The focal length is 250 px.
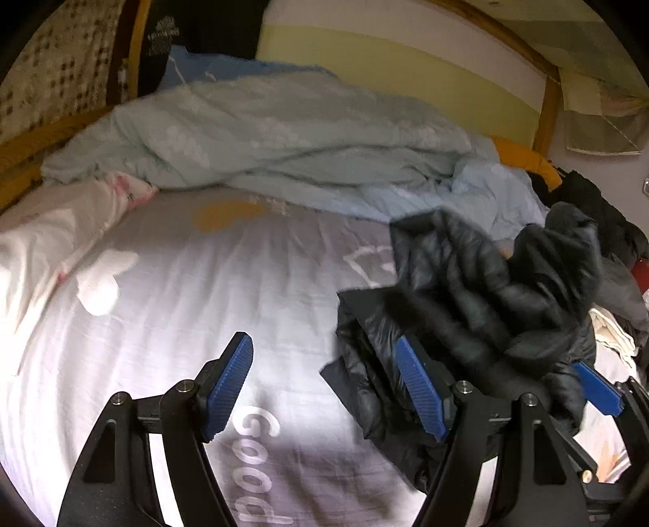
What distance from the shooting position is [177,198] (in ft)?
1.496

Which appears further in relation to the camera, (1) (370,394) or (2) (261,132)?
(2) (261,132)

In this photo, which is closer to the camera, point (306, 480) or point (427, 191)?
point (306, 480)

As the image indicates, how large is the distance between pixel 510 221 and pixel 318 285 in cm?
62.5

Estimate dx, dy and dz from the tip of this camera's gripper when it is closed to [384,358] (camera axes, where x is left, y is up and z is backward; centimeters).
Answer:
(-4.0, -2.2, -1.9)

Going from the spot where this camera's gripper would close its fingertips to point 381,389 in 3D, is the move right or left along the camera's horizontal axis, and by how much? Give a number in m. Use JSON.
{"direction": "right", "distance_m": 0.041}

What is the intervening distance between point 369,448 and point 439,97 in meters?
1.158

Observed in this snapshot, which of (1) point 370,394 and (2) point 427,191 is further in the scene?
(2) point 427,191

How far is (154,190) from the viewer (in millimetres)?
454

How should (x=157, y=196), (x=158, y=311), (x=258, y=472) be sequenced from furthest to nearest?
(x=157, y=196)
(x=158, y=311)
(x=258, y=472)

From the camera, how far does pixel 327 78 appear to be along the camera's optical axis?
560 millimetres

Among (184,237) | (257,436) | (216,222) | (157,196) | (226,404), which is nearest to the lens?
(226,404)

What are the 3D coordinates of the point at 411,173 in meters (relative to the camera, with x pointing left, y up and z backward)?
(-0.223, 0.245, -0.569)

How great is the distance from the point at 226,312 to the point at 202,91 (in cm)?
58.1

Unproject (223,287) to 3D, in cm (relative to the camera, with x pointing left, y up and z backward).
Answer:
(11.7, -2.0, -27.9)

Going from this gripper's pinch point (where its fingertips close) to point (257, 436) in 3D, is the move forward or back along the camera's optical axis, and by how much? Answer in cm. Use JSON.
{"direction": "forward", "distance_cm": 2.4}

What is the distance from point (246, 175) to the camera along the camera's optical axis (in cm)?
49.8

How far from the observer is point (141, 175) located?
16.91 inches

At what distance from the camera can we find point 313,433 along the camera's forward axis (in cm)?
16.6

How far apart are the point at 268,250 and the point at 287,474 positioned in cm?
28.9

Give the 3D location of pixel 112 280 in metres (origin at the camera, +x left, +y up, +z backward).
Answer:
(0.280, -0.013, -0.245)

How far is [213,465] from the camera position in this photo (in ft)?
0.416

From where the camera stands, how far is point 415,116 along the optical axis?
596 millimetres

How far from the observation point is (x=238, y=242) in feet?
1.178

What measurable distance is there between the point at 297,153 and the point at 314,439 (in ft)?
1.674

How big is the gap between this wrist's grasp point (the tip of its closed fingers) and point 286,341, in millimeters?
116

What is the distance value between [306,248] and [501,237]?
1.717ft
